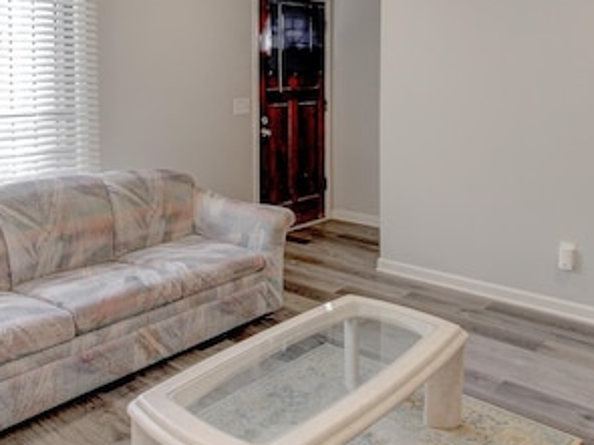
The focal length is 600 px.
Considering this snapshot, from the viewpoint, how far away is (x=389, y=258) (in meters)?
4.40

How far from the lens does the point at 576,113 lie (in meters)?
3.41

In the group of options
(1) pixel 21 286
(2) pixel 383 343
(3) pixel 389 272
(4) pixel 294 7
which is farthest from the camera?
(4) pixel 294 7

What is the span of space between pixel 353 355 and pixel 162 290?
105 cm

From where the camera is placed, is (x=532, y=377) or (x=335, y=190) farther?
(x=335, y=190)

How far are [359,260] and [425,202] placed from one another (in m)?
0.80

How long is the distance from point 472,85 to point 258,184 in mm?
2075

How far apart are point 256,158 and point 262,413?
3328 mm

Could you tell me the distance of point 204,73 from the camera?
448 cm

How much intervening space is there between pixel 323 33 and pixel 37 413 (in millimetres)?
4178

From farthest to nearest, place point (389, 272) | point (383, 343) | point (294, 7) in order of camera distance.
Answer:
point (294, 7)
point (389, 272)
point (383, 343)

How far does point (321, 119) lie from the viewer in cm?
569

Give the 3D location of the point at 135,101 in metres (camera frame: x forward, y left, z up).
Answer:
(4.01, 1.11, 0.84)

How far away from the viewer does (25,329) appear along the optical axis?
244cm

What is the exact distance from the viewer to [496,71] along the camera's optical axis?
144 inches

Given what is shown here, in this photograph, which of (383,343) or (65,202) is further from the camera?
(65,202)

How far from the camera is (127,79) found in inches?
155

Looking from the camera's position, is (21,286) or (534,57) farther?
(534,57)

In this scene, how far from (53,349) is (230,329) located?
41.5 inches

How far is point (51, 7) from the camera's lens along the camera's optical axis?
344 cm

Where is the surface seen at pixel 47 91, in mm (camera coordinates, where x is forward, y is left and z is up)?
(3500, 1513, 799)

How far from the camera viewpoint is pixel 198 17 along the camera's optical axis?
4.34 metres

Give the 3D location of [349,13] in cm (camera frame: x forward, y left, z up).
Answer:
(549, -50, 200)
